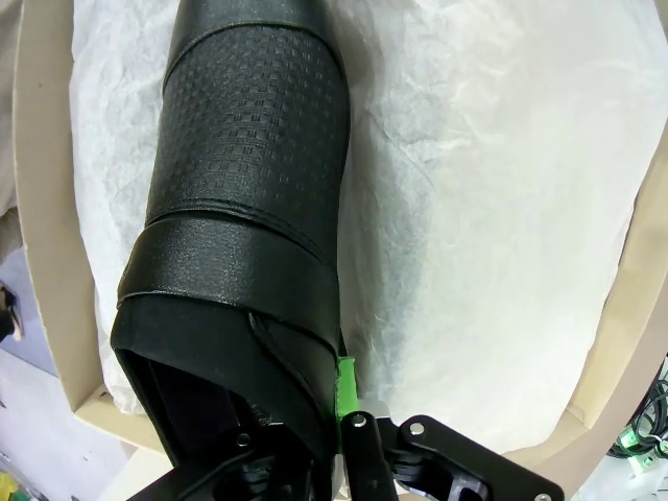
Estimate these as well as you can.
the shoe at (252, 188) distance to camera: 0.097 m.
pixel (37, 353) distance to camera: 1.876 m.
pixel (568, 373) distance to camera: 0.249 m.
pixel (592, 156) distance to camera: 0.167 m.
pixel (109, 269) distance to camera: 0.183 m.
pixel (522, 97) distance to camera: 0.126 m.
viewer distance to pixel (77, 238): 0.207 m.
